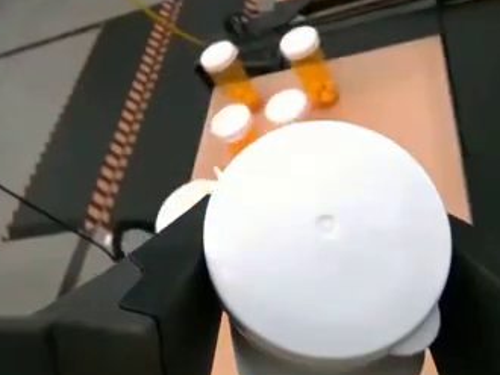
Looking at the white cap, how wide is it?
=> 3.8 cm
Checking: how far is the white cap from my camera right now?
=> 7.5 cm
